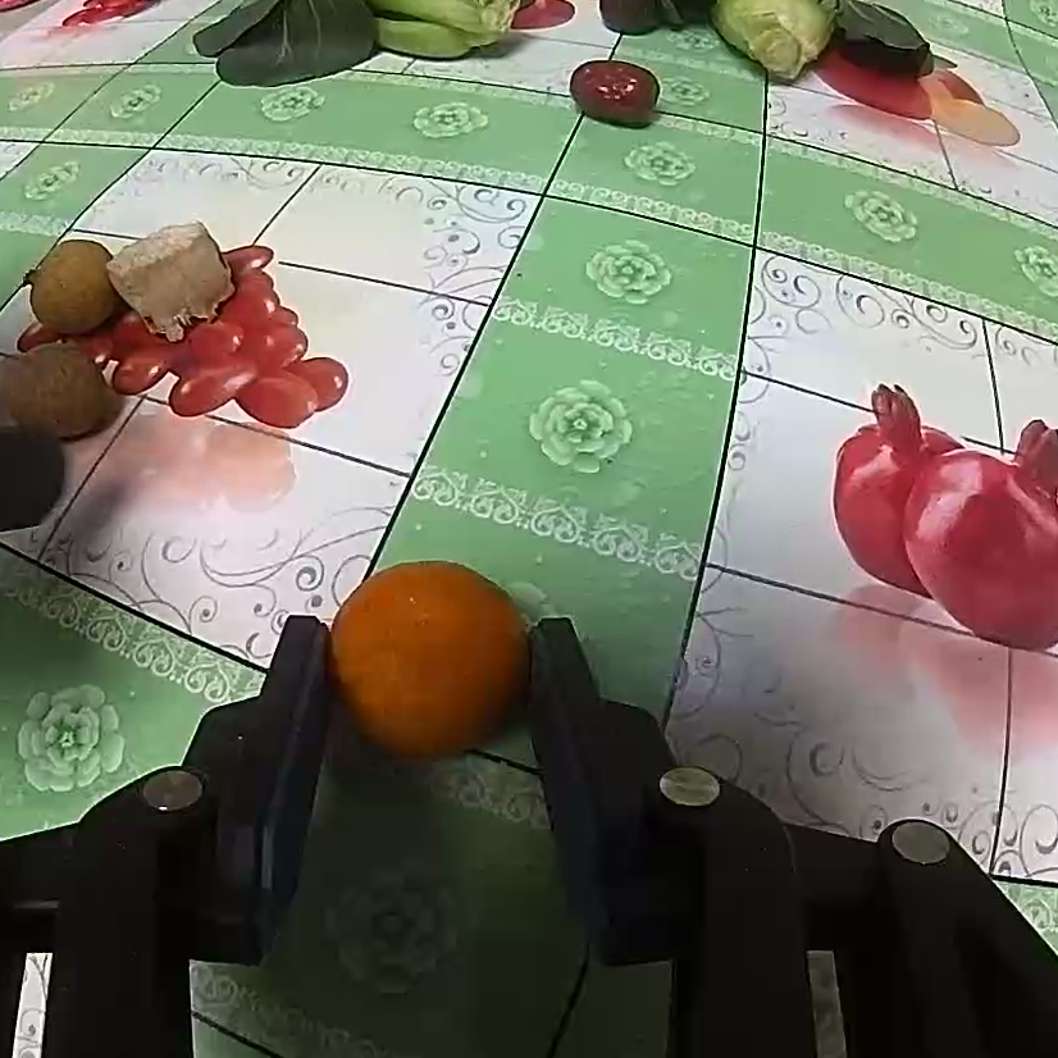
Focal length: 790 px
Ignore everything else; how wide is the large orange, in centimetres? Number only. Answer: 2.8
